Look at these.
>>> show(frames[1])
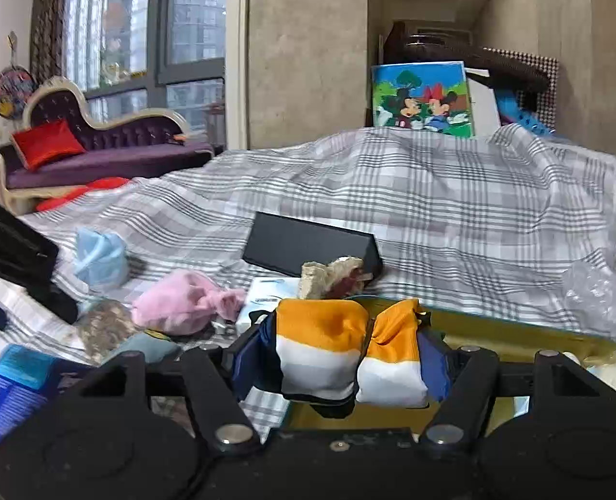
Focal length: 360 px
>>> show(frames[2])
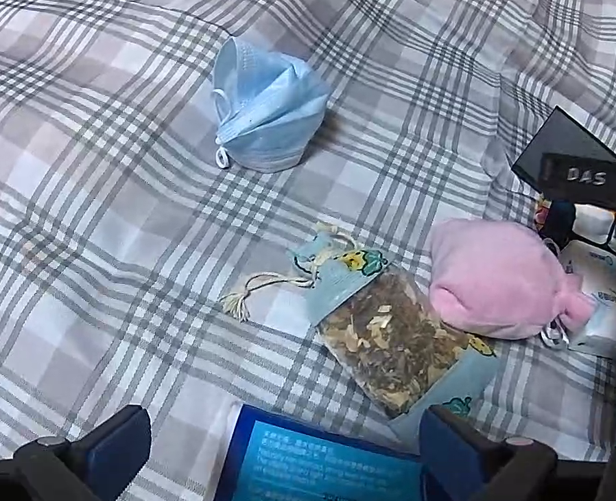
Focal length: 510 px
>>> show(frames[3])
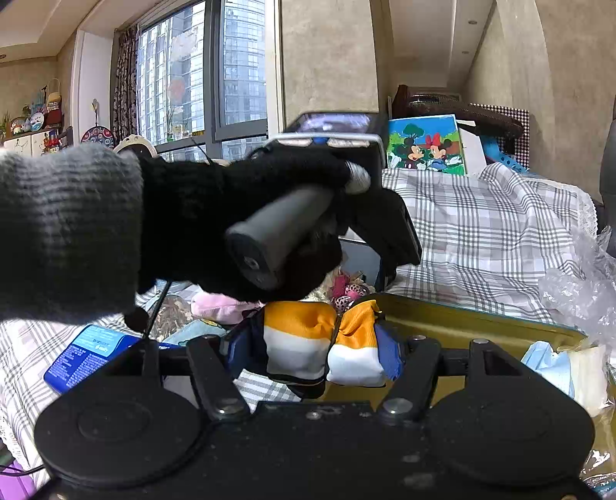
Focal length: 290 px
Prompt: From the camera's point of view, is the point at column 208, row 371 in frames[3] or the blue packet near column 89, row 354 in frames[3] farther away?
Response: the blue packet near column 89, row 354 in frames[3]

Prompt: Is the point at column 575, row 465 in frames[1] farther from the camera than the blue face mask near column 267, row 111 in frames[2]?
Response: no

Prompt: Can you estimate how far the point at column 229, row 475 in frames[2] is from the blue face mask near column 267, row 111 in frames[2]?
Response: roughly 21.7 cm

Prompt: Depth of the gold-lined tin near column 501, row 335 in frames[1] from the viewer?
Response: roughly 28.1 cm

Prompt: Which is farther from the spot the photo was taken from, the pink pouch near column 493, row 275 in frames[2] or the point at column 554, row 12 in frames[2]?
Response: the point at column 554, row 12 in frames[2]

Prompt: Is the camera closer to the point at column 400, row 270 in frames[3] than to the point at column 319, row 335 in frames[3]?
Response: no

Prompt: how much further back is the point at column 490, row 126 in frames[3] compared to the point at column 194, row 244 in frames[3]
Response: roughly 65.7 cm

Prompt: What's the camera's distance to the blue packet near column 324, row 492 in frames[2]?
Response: roughly 18.2 cm

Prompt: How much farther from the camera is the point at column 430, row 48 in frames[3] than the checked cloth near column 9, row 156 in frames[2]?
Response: 288.4 cm

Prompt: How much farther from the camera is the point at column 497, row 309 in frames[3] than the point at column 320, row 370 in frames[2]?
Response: 4.9 cm

